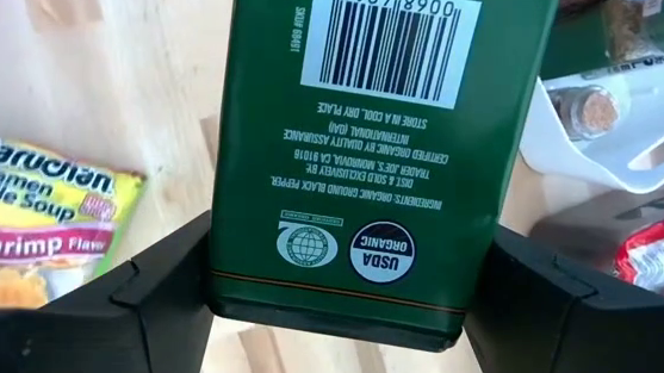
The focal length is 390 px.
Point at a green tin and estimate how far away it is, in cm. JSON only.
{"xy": [386, 44], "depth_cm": 7.0}
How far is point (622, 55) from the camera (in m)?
0.24
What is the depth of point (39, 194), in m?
0.22
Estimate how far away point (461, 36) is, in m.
0.07
